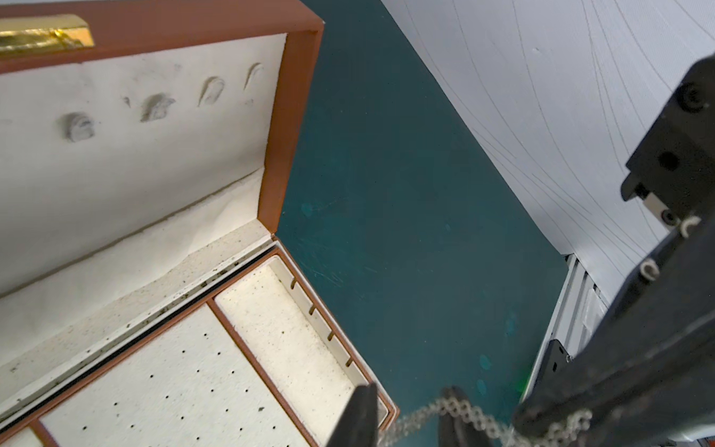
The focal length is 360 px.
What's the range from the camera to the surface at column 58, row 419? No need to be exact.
21 cm.
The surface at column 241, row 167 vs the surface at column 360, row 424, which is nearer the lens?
The surface at column 360, row 424.
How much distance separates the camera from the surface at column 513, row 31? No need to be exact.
55 cm.
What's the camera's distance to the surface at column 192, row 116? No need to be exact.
18 cm.
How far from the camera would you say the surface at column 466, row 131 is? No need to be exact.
62 cm.
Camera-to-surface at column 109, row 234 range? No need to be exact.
20 cm.
